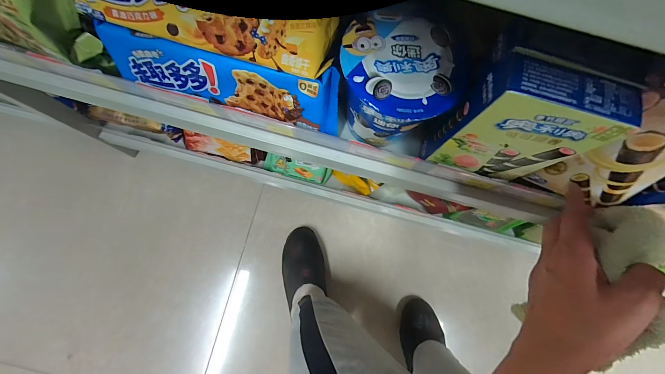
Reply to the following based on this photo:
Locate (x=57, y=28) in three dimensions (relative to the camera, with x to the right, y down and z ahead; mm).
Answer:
(-230, -132, 244)

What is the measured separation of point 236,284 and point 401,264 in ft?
1.252

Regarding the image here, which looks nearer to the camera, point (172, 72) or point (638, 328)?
point (638, 328)

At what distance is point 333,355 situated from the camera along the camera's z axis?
0.980 ft

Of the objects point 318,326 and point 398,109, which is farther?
point 318,326

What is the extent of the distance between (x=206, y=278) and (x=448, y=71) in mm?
647

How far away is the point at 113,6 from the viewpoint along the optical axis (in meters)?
0.230

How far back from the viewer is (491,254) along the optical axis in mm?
648

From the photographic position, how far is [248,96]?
0.276 metres

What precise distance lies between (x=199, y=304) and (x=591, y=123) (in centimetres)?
72.6

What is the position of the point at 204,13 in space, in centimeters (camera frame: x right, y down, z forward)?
(-9.8, -13.3, 22.5)

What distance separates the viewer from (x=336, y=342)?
0.339 metres

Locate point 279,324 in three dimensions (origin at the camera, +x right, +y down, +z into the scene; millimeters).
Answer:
(-120, 311, 663)

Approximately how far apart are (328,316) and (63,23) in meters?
0.453

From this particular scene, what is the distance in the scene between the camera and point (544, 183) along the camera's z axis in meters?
0.282

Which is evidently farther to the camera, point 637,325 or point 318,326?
point 318,326

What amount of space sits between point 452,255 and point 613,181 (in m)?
0.451

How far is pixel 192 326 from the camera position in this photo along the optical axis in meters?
0.647

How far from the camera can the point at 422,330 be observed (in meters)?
0.627

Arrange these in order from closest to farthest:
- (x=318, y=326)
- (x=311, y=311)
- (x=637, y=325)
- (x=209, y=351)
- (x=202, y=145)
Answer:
(x=637, y=325)
(x=318, y=326)
(x=311, y=311)
(x=202, y=145)
(x=209, y=351)

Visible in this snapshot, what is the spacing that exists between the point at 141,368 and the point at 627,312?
82.4cm

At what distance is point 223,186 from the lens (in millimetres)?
672

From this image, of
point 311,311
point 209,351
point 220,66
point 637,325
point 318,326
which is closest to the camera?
point 637,325
